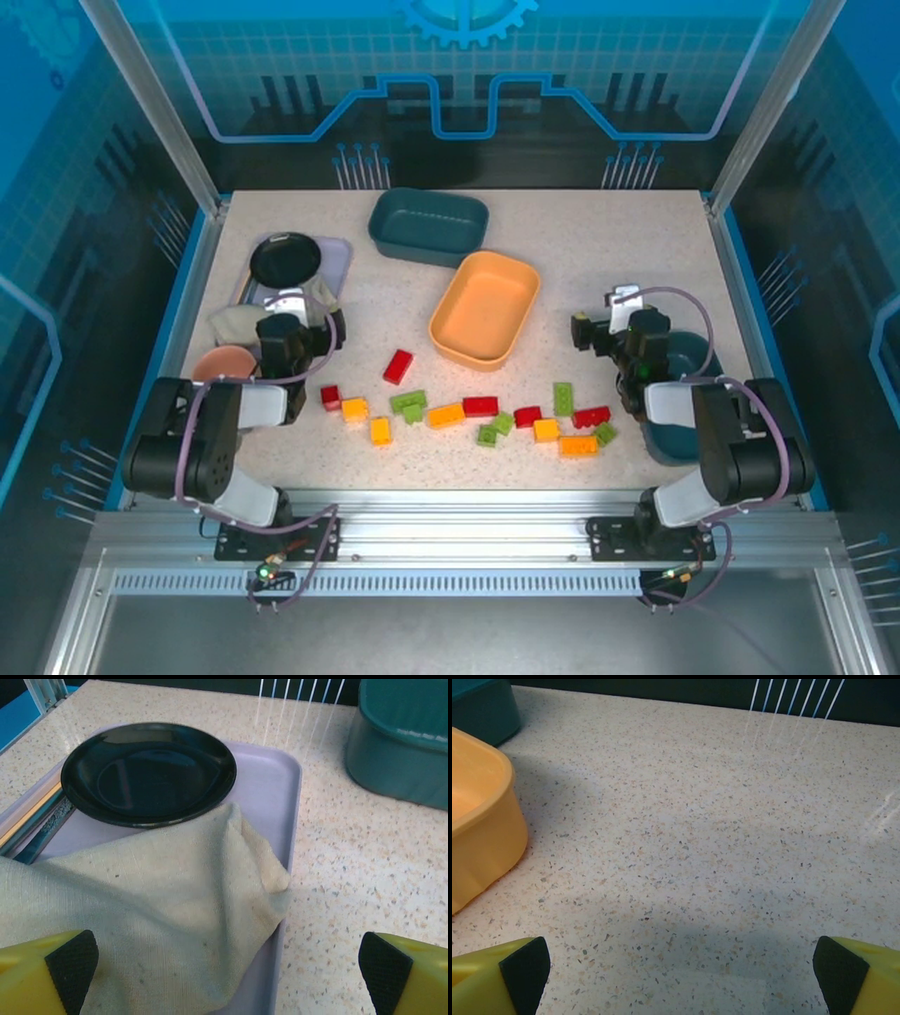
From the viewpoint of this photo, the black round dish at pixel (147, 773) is 25.1 cm away.
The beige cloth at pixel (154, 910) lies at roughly 15.4 cm from the camera.
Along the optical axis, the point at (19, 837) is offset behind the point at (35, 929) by 8.2 cm.
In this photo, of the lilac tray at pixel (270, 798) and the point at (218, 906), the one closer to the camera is the point at (218, 906).
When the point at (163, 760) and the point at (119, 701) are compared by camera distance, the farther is the point at (119, 701).
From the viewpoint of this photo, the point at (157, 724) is 28.0 cm away.
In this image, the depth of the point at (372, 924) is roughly 17.9 cm.
